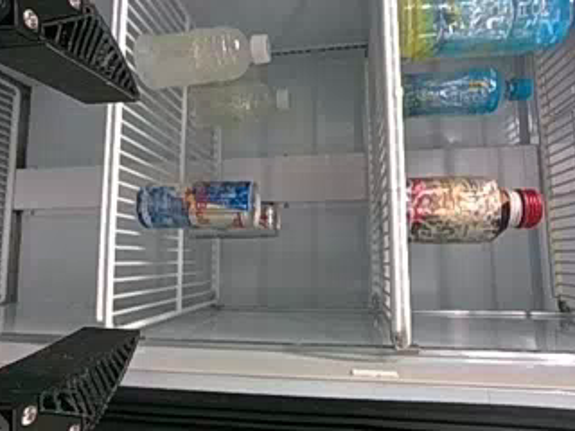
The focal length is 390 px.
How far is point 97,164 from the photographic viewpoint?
2.626 feet

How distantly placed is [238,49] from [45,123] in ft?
2.05

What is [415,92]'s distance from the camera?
1.763 feet

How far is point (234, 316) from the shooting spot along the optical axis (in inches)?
23.18

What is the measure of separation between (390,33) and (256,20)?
0.33m

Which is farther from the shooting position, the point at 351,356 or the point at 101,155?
the point at 101,155

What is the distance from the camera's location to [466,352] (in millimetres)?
349

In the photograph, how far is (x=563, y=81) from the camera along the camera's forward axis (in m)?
0.62

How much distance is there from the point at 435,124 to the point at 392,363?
1.637 ft

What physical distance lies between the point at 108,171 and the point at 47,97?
0.60 m

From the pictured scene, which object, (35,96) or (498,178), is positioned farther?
(35,96)

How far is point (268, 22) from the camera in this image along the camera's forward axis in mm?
622

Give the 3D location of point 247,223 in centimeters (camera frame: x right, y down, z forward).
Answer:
(-4.4, 0.9, 42.8)

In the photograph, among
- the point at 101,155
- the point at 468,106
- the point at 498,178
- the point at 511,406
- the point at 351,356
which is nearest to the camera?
the point at 511,406

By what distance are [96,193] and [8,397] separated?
2.373ft

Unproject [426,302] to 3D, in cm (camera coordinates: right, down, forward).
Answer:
(23.7, 14.9, 66.8)

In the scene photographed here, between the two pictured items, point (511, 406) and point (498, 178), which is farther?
point (498, 178)

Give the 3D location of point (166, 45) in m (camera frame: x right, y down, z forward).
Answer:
(-0.136, -0.191, 0.433)

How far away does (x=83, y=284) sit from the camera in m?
0.77

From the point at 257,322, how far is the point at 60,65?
0.45 m

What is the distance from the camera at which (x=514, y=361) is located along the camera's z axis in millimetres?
339

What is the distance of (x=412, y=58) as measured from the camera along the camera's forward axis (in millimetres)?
398

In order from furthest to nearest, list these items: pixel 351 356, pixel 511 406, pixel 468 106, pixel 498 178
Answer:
pixel 498 178 > pixel 468 106 > pixel 351 356 > pixel 511 406
